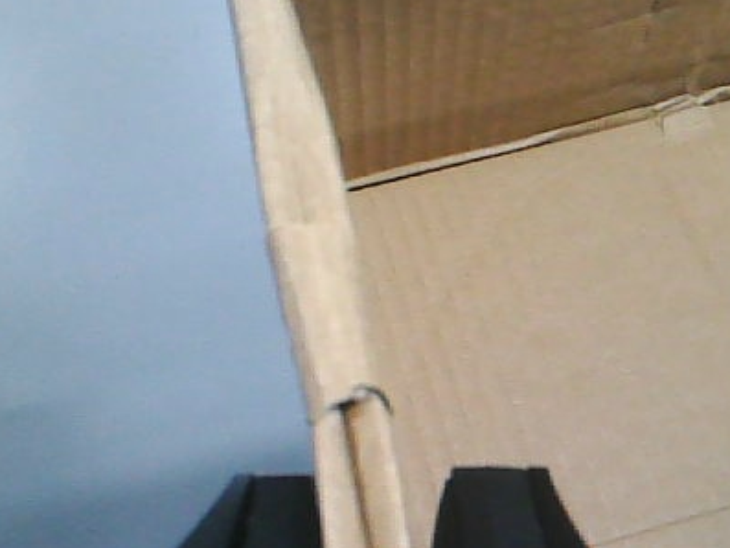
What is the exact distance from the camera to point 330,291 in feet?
0.339

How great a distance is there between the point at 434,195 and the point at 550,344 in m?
0.069

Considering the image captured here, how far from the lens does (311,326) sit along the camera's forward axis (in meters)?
0.100

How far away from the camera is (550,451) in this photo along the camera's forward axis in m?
0.294

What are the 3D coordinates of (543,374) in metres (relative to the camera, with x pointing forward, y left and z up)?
(0.302, -0.059, -0.033)

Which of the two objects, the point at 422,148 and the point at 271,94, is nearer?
the point at 271,94

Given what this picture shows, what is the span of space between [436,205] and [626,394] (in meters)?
0.093

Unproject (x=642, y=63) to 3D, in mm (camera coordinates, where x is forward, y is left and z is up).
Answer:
(323, -99, 75)

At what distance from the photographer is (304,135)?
4.35 inches

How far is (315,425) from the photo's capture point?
0.095 metres

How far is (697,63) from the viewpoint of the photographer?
13.10 inches

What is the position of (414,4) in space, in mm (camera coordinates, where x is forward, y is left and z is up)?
(267, -15, 79)

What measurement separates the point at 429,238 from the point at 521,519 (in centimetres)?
23.3

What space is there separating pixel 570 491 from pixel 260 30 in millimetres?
212

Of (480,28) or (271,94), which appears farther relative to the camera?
(480,28)

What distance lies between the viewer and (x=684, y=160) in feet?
1.113

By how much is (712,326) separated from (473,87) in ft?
0.380

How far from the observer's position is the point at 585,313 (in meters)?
0.310

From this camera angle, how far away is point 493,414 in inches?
11.69

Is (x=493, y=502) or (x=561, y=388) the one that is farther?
(x=561, y=388)

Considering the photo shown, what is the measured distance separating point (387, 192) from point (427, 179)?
16mm
